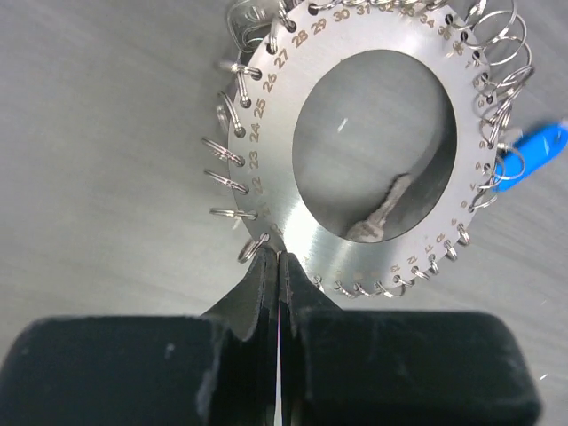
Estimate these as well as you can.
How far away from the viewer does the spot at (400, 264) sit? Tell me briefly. Looks like 187 mm.
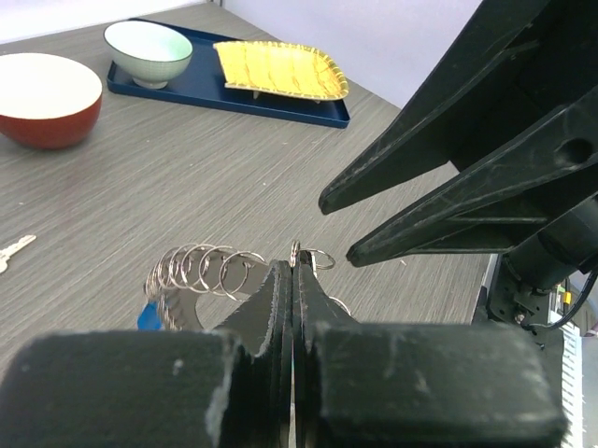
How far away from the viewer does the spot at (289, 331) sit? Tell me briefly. Looks like 82 mm.
